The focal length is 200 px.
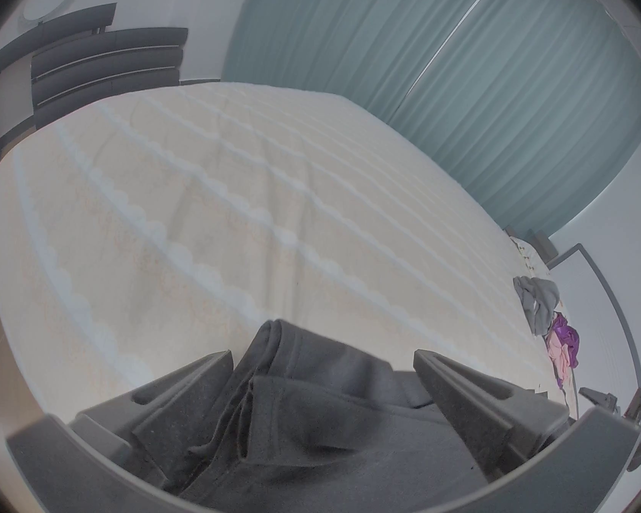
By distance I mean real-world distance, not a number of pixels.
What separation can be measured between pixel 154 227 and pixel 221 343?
105 mm

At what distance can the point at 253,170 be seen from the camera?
21.5 cm

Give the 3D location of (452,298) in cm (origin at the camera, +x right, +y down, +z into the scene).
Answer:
(19.4, 6.1, 25.2)

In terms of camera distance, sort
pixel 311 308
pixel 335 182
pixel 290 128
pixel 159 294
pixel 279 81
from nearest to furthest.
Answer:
pixel 159 294 < pixel 311 308 < pixel 335 182 < pixel 290 128 < pixel 279 81

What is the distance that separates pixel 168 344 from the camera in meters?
0.095

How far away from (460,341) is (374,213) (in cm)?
21.3

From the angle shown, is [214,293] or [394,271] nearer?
[214,293]

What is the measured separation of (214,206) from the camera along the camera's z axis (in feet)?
0.538

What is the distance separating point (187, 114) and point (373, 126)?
732 mm

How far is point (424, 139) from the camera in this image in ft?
3.916

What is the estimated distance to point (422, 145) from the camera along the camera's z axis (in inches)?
48.10

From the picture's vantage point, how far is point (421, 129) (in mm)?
1162

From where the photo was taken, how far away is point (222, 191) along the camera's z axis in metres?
0.178

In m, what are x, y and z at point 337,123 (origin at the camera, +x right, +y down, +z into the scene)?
(0.046, -0.376, 0.495)

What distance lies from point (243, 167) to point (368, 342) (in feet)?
0.744

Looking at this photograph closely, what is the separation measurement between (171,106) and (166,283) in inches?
12.64

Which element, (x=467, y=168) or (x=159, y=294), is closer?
(x=159, y=294)

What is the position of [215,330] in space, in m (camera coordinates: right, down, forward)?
(-0.068, 0.047, 0.114)

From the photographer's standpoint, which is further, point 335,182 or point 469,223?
point 469,223

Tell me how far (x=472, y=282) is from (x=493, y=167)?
1.432 metres

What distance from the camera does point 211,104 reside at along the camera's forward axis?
0.278 meters

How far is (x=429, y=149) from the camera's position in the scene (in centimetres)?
122.1

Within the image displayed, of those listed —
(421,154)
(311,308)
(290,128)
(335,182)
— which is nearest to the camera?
(311,308)
